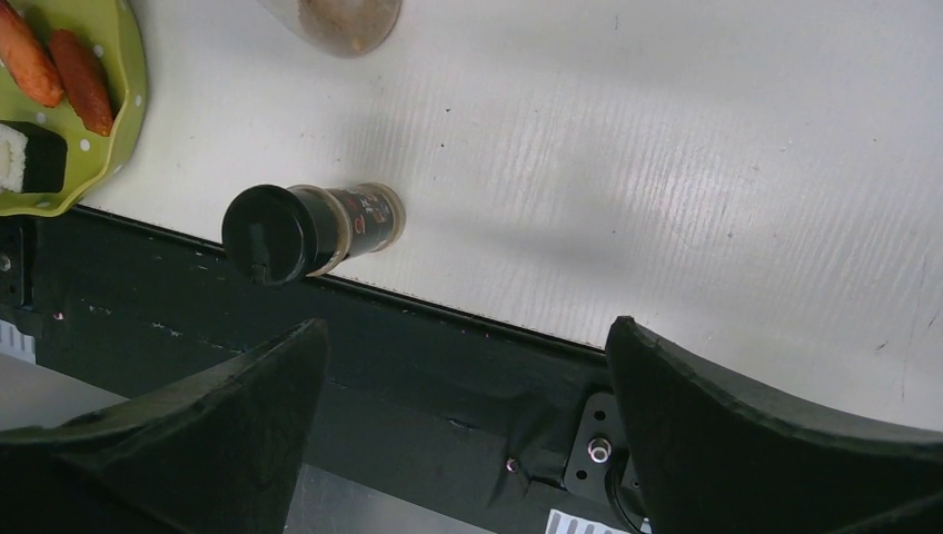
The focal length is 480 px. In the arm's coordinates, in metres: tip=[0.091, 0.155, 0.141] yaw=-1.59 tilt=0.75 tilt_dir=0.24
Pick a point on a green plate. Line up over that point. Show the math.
Green plate: pixel (116, 47)
Spot straight below the gripper: (524, 267)
Error right in the image ~ -0.237 m
Error up in the image ~ 0.127 m
Image right, in the arm's axes = (cos(yaw), sin(yaw)) = (cos(-1.59), sin(-1.59)) = (-0.019, -1.000)
Image up, in the arm's axes = (-sin(yaw), cos(yaw)) = (1.000, -0.019)
Move = error right * image right + error up * image up = -0.237 * (-0.019, -1.000) + 0.127 * (1.000, -0.019) = (0.132, 0.235) m
Target = tip + move = (0.091, 0.155) + (0.132, 0.235) = (0.223, 0.390) m
Length of the move = sqrt(0.132**2 + 0.235**2) = 0.270 m
Lined up already (within 0.02 m)? 0.270 >= 0.02, so no
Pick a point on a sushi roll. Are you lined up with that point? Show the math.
Sushi roll: pixel (33, 149)
Spot straight below the gripper: (524, 267)
Error right in the image ~ -0.306 m
Error up in the image ~ 0.070 m
Image right, in the arm's axes = (cos(yaw), sin(yaw)) = (cos(-1.59), sin(-1.59)) = (-0.019, -1.000)
Image up, in the arm's axes = (-sin(yaw), cos(yaw)) = (1.000, -0.019)
Move = error right * image right + error up * image up = -0.306 * (-0.019, -1.000) + 0.070 * (1.000, -0.019) = (0.076, 0.305) m
Target = tip + move = (0.091, 0.155) + (0.076, 0.305) = (0.167, 0.460) m
Length of the move = sqrt(0.076**2 + 0.305**2) = 0.314 m
Lined up (within 0.02 m)? 0.314 >= 0.02, so no
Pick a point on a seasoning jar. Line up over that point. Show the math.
Seasoning jar: pixel (303, 227)
Spot straight below the gripper: (524, 267)
Error right in the image ~ -0.071 m
Error up in the image ~ 0.029 m
Image right, in the arm's axes = (cos(yaw), sin(yaw)) = (cos(-1.59), sin(-1.59)) = (-0.019, -1.000)
Image up, in the arm's axes = (-sin(yaw), cos(yaw)) = (1.000, -0.019)
Move = error right * image right + error up * image up = -0.071 * (-0.019, -1.000) + 0.029 * (1.000, -0.019) = (0.030, 0.070) m
Target = tip + move = (0.091, 0.155) + (0.030, 0.070) = (0.121, 0.225) m
Length of the move = sqrt(0.030**2 + 0.070**2) = 0.076 m
Lined up already (within 0.02 m)? 0.076 >= 0.02, so no
